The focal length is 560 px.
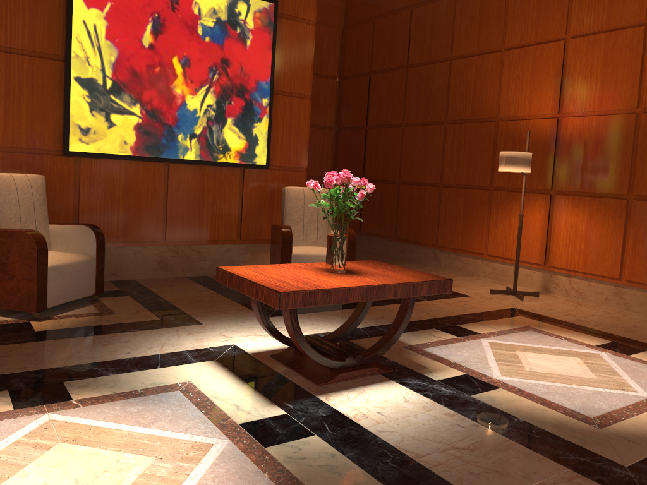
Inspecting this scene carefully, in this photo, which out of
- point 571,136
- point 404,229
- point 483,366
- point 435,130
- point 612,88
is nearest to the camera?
point 483,366

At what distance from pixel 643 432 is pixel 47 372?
290 centimetres

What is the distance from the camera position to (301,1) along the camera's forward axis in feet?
19.7

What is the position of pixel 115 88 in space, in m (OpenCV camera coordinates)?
(-1.84, -1.17, 4.96)

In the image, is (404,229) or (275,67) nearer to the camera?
(275,67)

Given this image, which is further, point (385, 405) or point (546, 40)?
point (546, 40)

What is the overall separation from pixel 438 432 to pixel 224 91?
4085 millimetres

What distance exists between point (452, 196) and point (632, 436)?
4703 mm

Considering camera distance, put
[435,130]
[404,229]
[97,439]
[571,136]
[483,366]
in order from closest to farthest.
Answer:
[97,439]
[483,366]
[571,136]
[435,130]
[404,229]

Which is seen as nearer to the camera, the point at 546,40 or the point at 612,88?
the point at 612,88

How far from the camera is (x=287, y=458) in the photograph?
214 cm

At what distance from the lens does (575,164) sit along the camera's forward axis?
224 inches

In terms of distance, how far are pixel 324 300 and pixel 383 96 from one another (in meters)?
5.90

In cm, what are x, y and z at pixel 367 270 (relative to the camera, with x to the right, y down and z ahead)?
(26, 30, 338)

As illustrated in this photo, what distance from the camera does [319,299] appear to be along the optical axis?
2727 millimetres

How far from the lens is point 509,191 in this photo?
636 centimetres

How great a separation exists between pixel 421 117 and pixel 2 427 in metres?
6.26

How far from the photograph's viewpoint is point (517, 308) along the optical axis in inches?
200

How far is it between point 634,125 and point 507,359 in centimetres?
297

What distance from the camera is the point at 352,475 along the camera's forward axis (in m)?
2.05

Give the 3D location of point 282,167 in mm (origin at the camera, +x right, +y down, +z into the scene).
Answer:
(-444, -579, 6102)

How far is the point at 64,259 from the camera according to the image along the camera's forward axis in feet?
13.4

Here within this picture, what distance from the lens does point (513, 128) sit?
6293 mm
